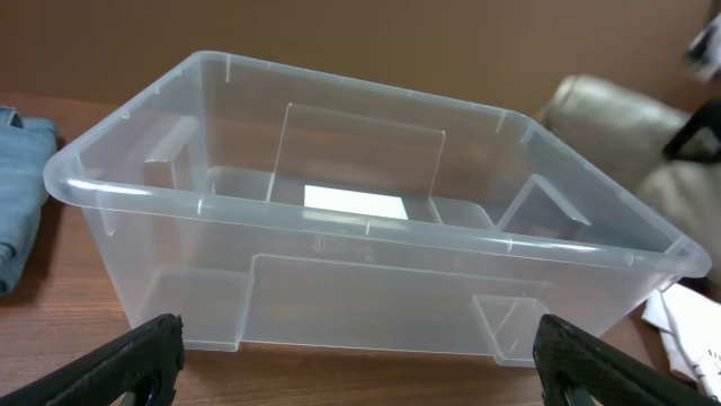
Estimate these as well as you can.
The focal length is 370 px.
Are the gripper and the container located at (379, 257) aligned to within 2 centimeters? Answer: no
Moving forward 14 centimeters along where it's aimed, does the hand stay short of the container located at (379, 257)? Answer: no
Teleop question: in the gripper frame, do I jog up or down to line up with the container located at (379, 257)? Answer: down
